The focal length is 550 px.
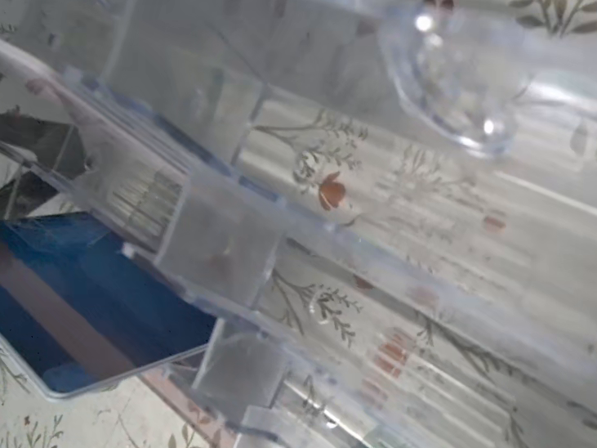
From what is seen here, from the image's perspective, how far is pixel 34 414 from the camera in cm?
25.8

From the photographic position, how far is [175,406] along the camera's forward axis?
0.208 m

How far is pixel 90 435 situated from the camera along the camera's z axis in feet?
0.766

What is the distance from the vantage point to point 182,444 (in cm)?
20.2

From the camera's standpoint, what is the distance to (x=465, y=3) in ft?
0.560

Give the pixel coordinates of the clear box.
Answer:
(433, 259)

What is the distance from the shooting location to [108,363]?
13.5 centimetres
